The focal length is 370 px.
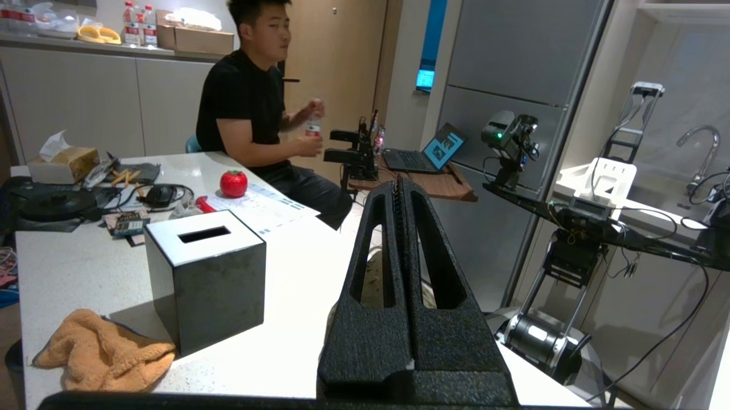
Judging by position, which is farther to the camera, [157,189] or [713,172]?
[713,172]

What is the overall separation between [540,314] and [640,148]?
0.948 m

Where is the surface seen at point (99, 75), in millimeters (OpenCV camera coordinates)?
(-1400, -674, 1897)

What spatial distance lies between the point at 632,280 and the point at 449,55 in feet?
4.366

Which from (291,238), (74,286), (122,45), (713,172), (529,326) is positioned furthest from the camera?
(122,45)

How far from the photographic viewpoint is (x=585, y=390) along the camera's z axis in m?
1.320

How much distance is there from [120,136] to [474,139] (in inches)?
76.30

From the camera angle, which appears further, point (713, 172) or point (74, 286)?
point (713, 172)

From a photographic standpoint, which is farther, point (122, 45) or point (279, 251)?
point (122, 45)

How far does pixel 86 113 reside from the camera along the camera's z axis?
1916 mm

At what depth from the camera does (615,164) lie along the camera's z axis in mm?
1239

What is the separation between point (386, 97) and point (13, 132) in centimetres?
259.8

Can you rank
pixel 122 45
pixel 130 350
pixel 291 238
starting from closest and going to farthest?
pixel 130 350 → pixel 291 238 → pixel 122 45

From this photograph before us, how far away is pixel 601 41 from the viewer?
4.675 ft

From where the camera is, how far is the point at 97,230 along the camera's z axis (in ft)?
2.749

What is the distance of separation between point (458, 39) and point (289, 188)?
1.113 meters

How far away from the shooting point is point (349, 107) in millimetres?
3197

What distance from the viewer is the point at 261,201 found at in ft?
3.456

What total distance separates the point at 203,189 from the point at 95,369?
704 millimetres

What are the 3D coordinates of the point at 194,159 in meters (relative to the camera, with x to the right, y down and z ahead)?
(-0.634, -0.164, 1.342)

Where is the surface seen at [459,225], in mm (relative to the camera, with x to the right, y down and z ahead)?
(464, 105, 1819)

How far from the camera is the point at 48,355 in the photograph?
0.507 meters

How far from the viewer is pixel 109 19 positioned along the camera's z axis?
6.596 ft
